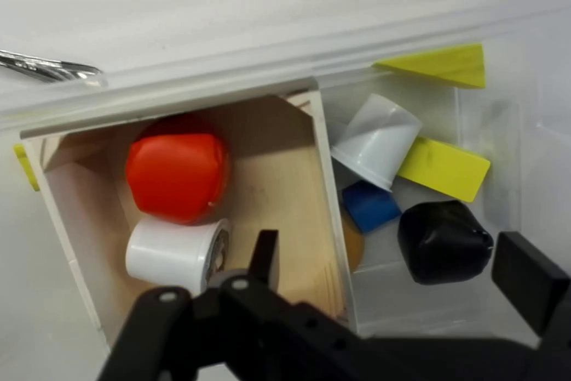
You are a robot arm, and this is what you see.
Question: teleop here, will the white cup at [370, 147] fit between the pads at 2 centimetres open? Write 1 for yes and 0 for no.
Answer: 0

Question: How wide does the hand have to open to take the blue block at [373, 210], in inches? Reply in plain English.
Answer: Width-wise, the blue block at [373, 210] comes in at 1.2 inches.

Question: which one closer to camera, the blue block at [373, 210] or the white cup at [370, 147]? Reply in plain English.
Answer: Between the blue block at [373, 210] and the white cup at [370, 147], the one more in the foreground is the white cup.

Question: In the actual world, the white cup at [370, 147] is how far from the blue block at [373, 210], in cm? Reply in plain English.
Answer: As the crow flies, the white cup at [370, 147] to the blue block at [373, 210] is 5.8 centimetres.

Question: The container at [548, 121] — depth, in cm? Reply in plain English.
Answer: From the lens, the container at [548, 121] is about 22.3 centimetres away.

